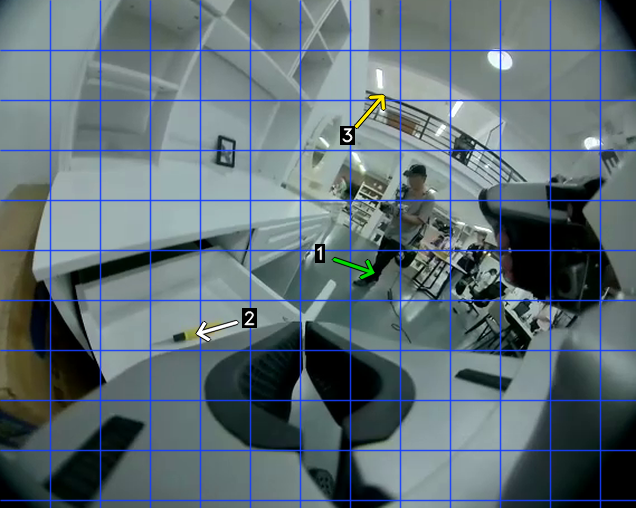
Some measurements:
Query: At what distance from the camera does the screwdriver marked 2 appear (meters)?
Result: approx. 0.28 m
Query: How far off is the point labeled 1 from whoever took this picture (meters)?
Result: approx. 2.33 m
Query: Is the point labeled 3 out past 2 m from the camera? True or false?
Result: true
